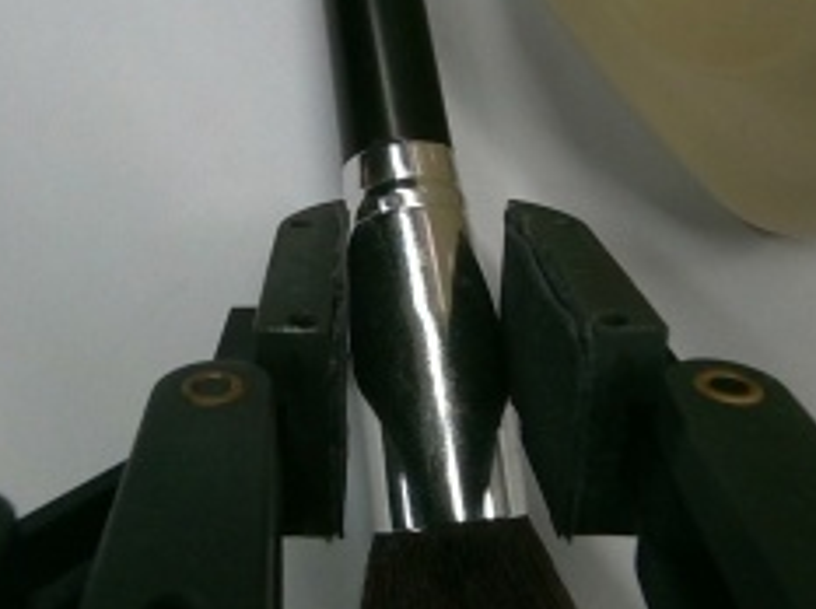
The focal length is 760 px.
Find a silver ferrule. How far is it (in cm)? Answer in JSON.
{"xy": [422, 320], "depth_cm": 8.4}
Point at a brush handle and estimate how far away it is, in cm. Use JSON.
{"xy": [393, 110], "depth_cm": 9.2}
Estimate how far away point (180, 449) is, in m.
0.06
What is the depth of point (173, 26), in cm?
13.1
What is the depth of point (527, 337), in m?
0.08
